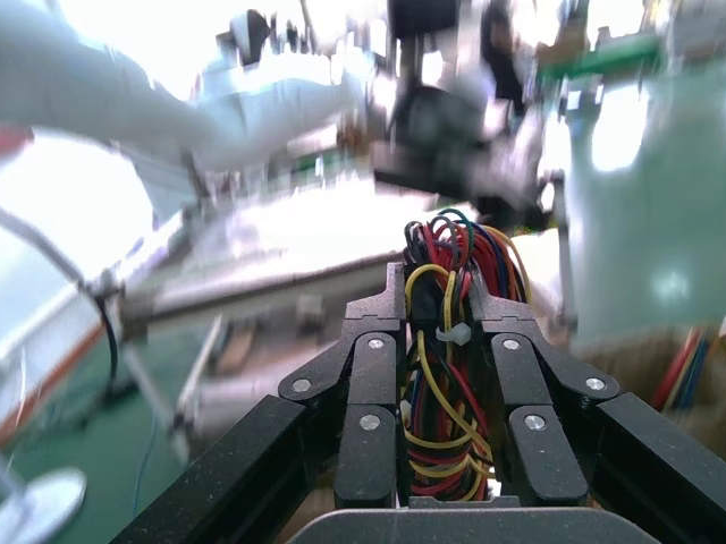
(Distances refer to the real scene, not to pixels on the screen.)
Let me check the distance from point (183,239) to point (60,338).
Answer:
2.00 m
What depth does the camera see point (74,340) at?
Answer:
3.08 m
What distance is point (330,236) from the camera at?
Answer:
1.24 m
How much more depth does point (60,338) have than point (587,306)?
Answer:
0.94 m
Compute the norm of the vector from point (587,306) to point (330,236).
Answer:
1.35 m
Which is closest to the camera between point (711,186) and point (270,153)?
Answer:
Point (270,153)
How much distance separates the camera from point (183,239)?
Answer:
1.50 m
